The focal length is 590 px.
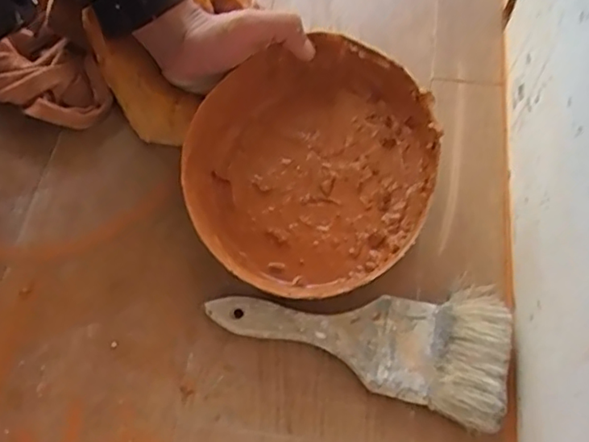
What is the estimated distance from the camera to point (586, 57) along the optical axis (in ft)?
1.061

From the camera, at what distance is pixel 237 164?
45.7 centimetres

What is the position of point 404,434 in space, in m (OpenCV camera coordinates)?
(0.069, 0.135, 0.376)

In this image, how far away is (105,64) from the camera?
477mm

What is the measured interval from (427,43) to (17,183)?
1.205ft

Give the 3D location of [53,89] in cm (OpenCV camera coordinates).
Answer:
(-19.8, -10.8, 48.9)

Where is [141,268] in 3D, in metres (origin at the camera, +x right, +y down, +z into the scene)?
(-0.113, 0.035, 0.440)

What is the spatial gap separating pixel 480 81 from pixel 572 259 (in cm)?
23.4

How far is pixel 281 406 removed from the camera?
38.7cm

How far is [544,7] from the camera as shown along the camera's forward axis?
0.414 metres

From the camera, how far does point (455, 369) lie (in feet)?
1.215

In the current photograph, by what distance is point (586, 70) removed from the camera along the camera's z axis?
32.5 centimetres

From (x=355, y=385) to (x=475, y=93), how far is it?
0.858ft

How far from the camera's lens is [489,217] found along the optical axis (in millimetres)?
455

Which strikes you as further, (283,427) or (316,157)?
(316,157)

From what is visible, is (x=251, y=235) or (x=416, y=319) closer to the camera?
(x=416, y=319)

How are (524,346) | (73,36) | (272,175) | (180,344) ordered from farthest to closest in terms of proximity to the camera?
(73,36) → (272,175) → (180,344) → (524,346)

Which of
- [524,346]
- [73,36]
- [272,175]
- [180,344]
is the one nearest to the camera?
[524,346]

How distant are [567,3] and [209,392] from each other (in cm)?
33.4

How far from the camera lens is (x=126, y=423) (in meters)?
0.386

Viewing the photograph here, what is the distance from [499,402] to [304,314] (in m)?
0.133

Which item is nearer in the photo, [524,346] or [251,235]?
[524,346]

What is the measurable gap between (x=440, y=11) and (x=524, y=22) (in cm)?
10.4
